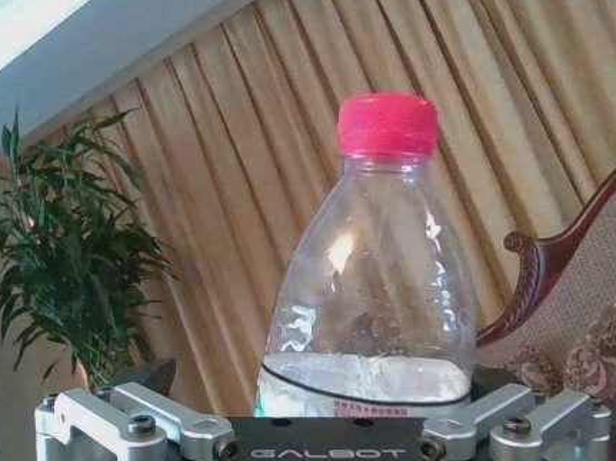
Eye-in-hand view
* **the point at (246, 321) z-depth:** 2.7 meters.
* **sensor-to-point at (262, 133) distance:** 2.6 meters.
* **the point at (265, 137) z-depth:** 2.6 meters.
